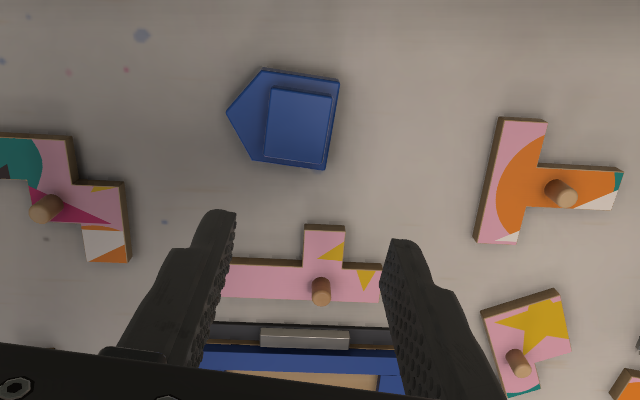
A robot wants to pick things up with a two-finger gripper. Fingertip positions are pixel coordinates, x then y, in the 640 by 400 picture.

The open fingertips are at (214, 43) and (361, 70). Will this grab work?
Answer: No

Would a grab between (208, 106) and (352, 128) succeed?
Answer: Yes

